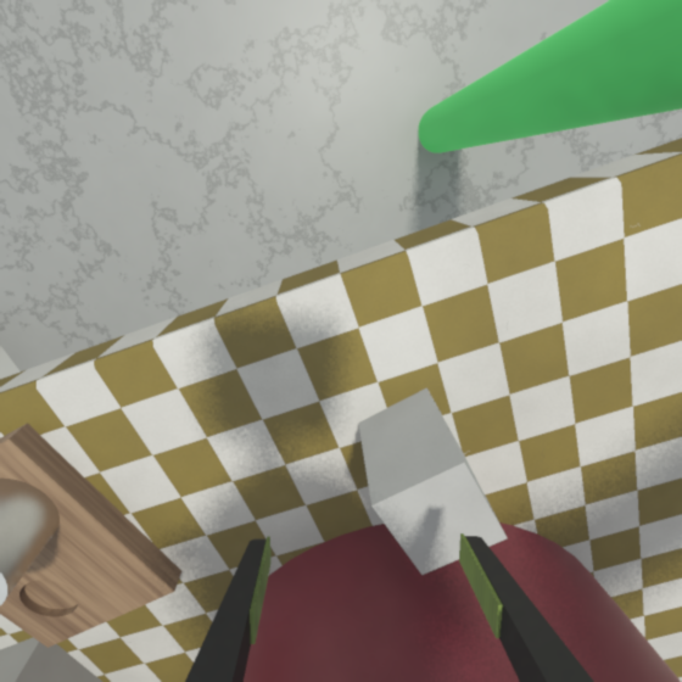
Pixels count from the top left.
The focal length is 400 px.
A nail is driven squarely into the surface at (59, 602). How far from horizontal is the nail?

Approximately 89°.

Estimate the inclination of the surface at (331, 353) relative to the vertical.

Approximately 90°.

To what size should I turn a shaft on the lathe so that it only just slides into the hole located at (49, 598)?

Approximately 2.4 cm.

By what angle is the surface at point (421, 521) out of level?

Approximately 0°.

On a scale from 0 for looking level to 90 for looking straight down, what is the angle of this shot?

Approximately 67°.

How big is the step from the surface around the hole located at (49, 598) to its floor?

Approximately 0.3 cm.

